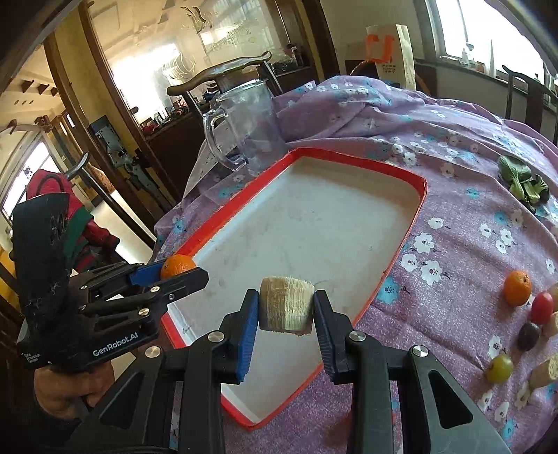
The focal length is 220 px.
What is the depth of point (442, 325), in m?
0.14
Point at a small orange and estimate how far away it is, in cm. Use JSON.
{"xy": [177, 264], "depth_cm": 16.8}
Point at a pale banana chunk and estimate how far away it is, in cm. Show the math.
Pixel: (285, 298)
Edge pixels: (284, 332), (287, 277)
Span in the image = √((287 − 284)² + (332 − 277)²) = 55 px
Actual span ≈ 2.9 cm
Distance = focal length × actual span ÷ span in the image = 220 × 2.9 ÷ 55 = 11.6 cm
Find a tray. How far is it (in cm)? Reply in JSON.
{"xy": [330, 219], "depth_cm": 24.4}
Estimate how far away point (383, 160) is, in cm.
29.3
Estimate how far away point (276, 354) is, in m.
0.17
